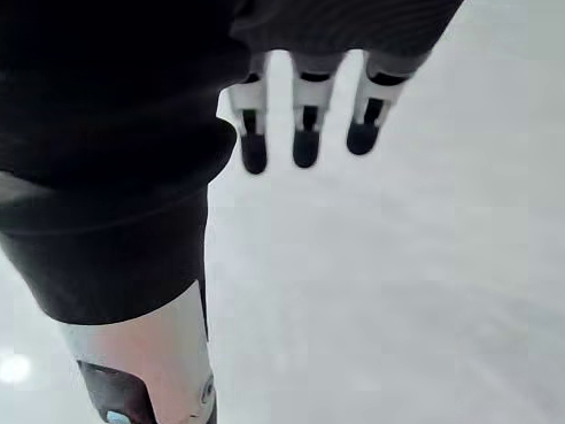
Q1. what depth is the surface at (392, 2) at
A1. The surface at (392, 2) appears at a camera distance of 6.3 cm.

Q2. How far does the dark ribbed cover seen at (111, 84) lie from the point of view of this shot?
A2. The dark ribbed cover seen at (111, 84) is at a depth of 4.3 cm.

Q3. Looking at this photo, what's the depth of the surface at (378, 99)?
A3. The camera is separated from the surface at (378, 99) by 12.1 cm.

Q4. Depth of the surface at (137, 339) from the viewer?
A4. Relative to the camera, the surface at (137, 339) sits at a depth of 7.1 cm.

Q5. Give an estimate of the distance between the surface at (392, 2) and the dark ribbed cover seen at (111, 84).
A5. The dark ribbed cover seen at (111, 84) lies at a distance from the surface at (392, 2) of about 5.2 cm.

